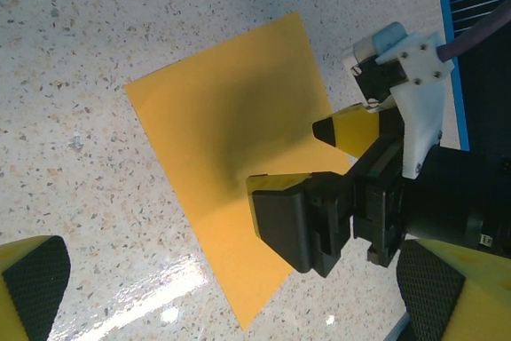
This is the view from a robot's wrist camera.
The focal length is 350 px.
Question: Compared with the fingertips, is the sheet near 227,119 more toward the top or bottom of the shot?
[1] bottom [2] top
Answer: [2]

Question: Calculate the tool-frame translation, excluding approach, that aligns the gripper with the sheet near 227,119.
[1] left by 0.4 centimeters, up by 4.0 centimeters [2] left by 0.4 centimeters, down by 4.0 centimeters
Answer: [2]

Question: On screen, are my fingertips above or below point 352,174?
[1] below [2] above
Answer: [1]

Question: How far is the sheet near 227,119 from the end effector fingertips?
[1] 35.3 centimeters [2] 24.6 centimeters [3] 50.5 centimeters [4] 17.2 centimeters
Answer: [4]

